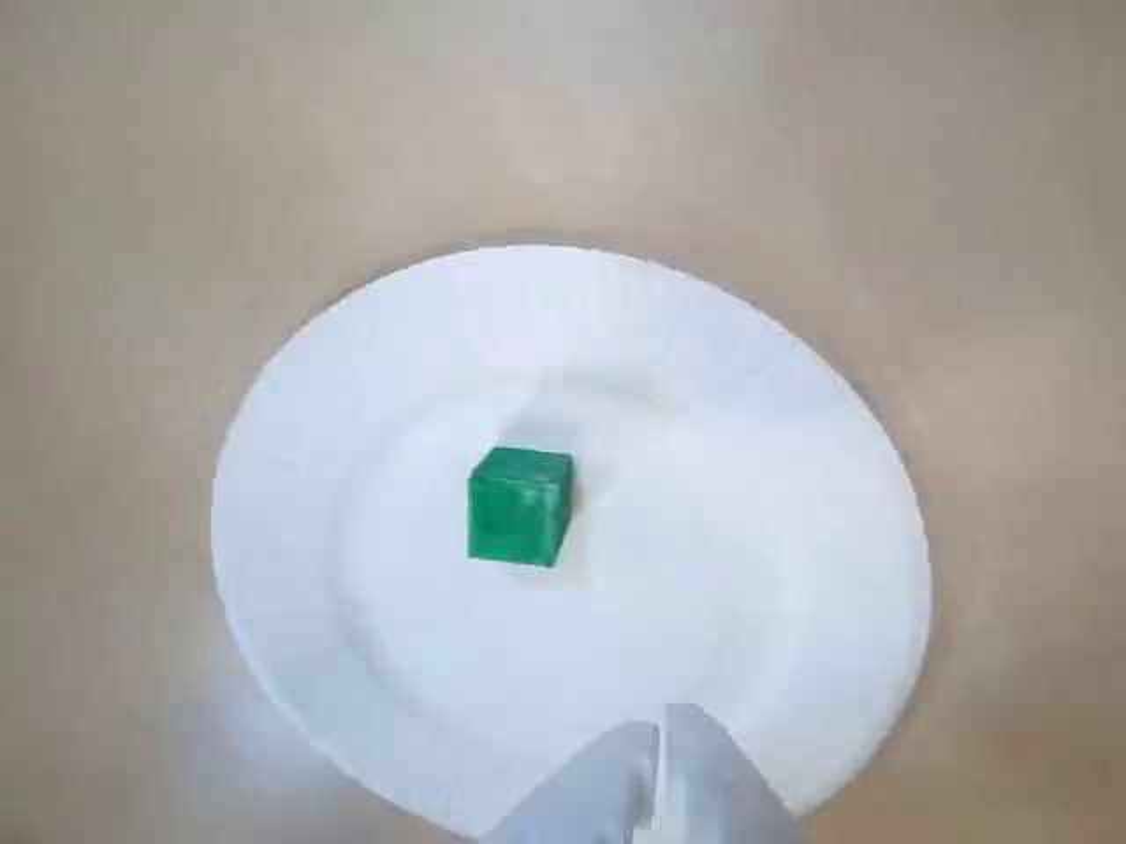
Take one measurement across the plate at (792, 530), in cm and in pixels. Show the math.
Real size ≈ 19.0 cm
Edge pixels: (212, 545), (928, 545)
Size in pixels = 928 - 212 = 716 px
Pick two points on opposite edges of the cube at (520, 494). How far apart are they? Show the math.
Real size ≈ 3.0 cm
Edge pixels: (512, 563), (526, 448)
Size in pixels = √((526 - 512)² + (563 - 448)²) = 116 px
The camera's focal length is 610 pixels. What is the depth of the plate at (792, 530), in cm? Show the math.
Distance = focal length · real size / size in pixels = 610 · 19.0 / 716 = 16.2 cm
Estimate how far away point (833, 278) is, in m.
0.14
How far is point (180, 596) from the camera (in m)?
0.20
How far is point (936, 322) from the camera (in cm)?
13.9
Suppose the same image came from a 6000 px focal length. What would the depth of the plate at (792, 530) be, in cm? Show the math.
Distance = focal length · real size / size in pixels = 6000 · 19.0 / 716 = 159.2 cm
